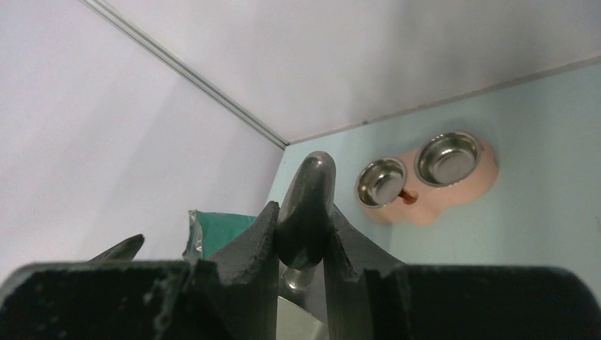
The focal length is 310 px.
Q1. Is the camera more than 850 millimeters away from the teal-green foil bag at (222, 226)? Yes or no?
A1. no

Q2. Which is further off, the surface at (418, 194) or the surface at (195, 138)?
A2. the surface at (195, 138)

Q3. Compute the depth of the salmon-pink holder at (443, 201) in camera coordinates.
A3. approximately 605 millimeters

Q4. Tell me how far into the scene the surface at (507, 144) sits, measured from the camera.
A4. approximately 591 millimeters

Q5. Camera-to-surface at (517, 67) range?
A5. approximately 631 millimeters

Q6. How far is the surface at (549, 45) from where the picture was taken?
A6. approximately 573 millimeters

